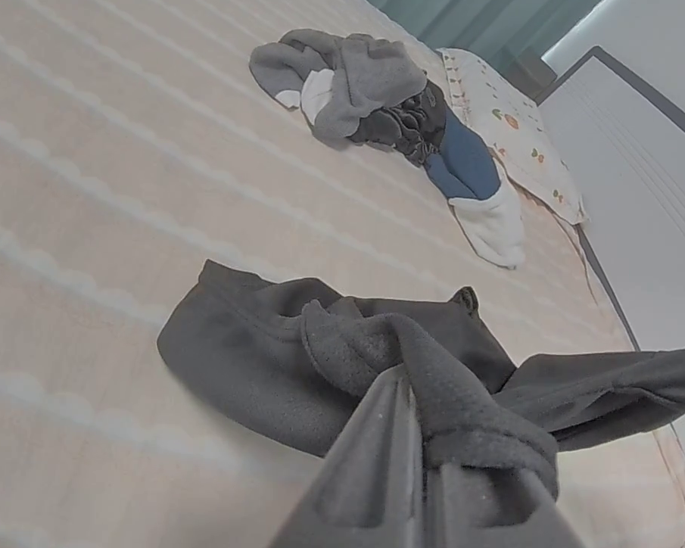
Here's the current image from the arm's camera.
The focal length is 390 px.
Next: point (175,487) or point (448,73), which is closer to the camera?
Answer: point (175,487)
How far away does point (191,211) sit from the point where this was shot? No need to be exact. Don't use digits.
Answer: thirty-three centimetres
what's the real distance point (469,22) to point (296,203)
No need to be exact. Don't use digits.
Answer: one hundred fifty-one centimetres
From the camera, how far is point (296,203)? No need to be exact. Don't use digits.
Answer: forty-one centimetres
I want to know how far point (469,22) is from the camera. No need to be exact. Don't use digits.
Answer: one hundred thirty-eight centimetres
